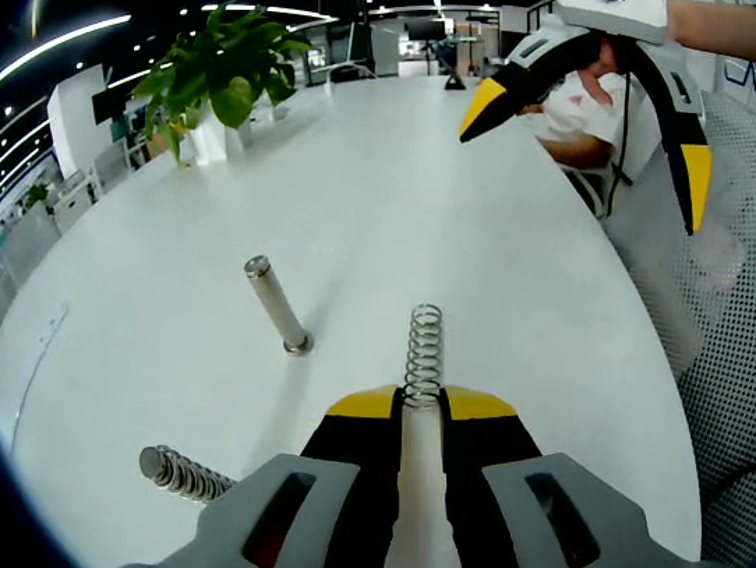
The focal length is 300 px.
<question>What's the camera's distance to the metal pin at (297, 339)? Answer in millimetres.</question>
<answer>Around 140 millimetres</answer>
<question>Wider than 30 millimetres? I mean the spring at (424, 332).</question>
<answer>No</answer>
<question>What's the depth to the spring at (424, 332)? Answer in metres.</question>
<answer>Around 0.151 metres</answer>
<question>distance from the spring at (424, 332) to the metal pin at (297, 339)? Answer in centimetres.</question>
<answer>Around 6.6 centimetres</answer>
